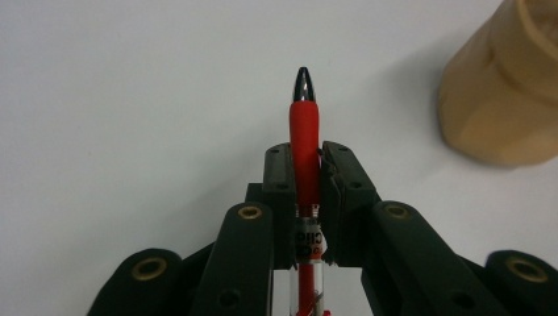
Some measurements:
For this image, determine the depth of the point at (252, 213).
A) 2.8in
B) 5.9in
A
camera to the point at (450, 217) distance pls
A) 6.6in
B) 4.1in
A
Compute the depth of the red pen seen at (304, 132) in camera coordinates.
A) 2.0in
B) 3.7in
B
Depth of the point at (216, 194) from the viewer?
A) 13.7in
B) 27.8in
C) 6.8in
C
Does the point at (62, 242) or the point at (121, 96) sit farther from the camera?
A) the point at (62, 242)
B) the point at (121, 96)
B
